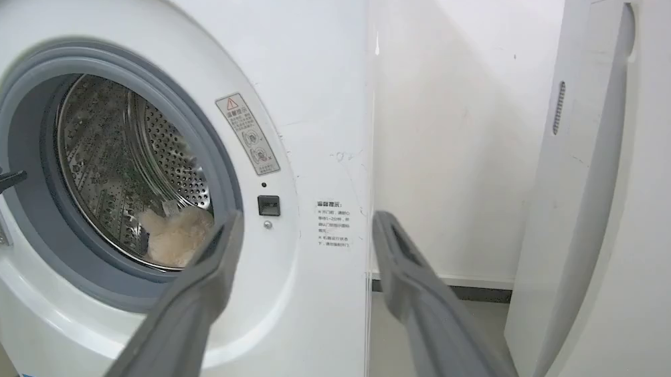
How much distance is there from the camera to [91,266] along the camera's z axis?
1.438 ft

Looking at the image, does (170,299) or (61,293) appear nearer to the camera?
(170,299)

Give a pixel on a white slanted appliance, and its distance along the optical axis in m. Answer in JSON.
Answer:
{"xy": [629, 231], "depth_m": 0.428}

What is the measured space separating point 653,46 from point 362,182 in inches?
13.59

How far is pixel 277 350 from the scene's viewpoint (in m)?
0.372

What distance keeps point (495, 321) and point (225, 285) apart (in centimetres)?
92.2

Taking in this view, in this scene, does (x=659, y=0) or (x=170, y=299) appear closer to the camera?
(x=170, y=299)

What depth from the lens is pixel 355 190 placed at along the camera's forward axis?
292mm

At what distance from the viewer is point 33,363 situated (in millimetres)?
477

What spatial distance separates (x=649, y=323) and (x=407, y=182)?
1.597 ft

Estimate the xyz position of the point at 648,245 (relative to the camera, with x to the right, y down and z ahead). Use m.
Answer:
(0.387, 0.071, 0.429)

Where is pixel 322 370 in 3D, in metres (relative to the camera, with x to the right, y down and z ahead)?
(-0.015, 0.213, 0.375)

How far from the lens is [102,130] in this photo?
458mm

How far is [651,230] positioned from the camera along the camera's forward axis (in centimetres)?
42.2

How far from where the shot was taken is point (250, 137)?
308 mm

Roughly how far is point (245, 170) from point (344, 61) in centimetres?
14.0

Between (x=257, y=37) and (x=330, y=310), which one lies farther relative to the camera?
(x=330, y=310)

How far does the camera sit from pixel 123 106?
0.458m
